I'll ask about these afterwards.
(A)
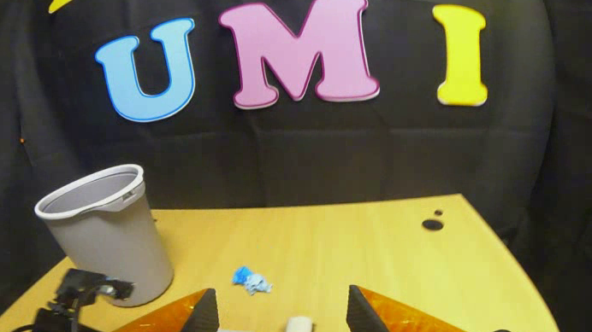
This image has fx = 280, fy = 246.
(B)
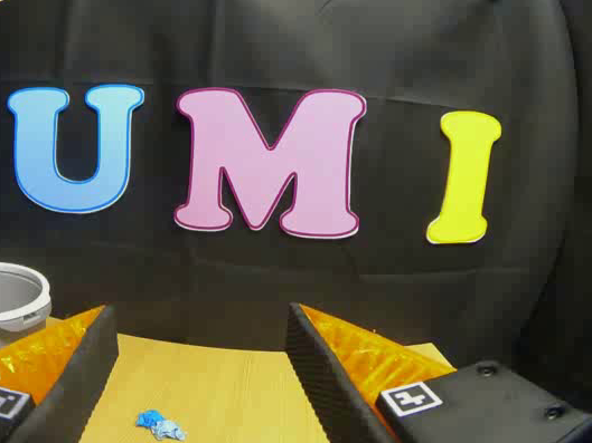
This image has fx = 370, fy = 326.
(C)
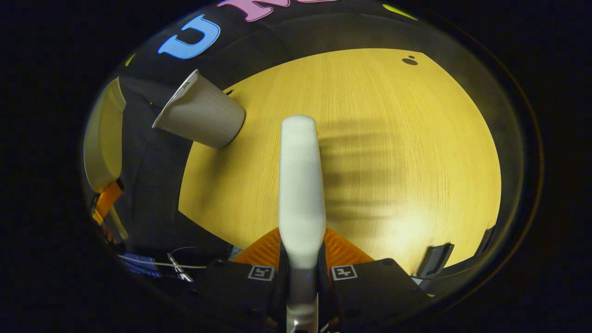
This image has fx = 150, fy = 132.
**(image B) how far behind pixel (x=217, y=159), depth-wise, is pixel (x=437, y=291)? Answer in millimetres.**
109

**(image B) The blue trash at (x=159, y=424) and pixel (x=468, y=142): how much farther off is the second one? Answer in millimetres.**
220

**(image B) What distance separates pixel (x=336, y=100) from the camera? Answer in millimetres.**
595

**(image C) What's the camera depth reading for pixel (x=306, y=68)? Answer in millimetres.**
406

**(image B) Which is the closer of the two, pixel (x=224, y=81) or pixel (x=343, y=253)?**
pixel (x=224, y=81)

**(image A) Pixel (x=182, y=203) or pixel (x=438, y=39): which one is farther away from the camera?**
pixel (x=182, y=203)

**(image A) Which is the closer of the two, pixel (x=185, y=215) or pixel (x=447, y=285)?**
pixel (x=447, y=285)

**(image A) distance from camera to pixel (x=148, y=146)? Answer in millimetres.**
679

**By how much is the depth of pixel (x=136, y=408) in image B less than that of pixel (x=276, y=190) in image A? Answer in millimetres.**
262

